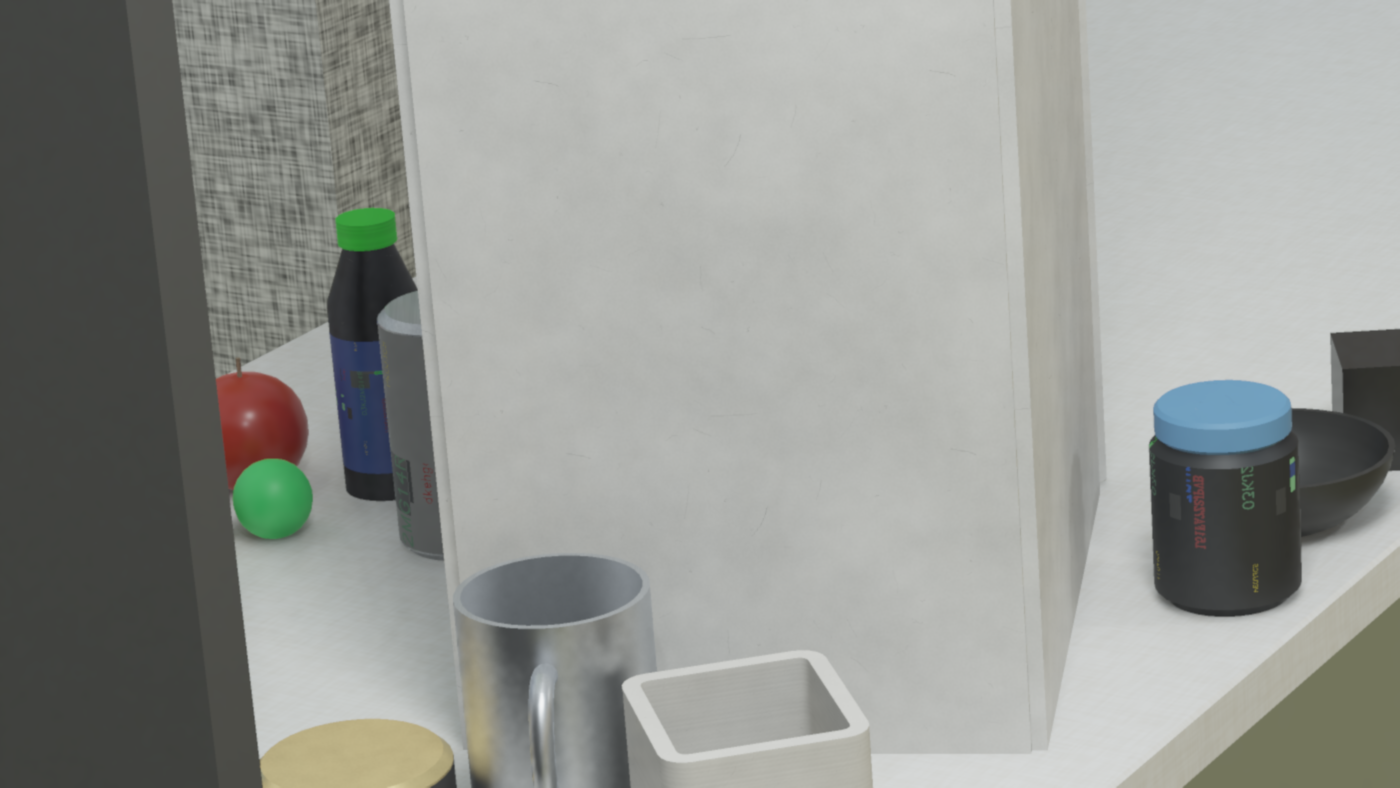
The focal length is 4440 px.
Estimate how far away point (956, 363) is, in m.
1.846
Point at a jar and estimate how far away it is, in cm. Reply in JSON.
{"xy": [1225, 498], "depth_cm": 200.1}
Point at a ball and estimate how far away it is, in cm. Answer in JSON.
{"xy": [272, 498], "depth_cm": 218.4}
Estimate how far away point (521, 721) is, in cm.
181.0
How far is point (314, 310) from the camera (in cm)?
372.8
